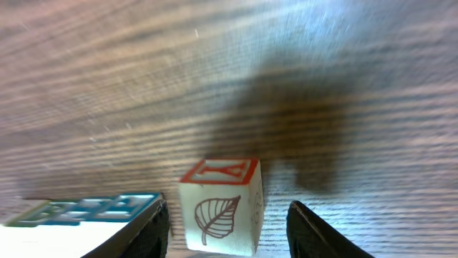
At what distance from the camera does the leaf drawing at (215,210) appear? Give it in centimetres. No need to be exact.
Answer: 9
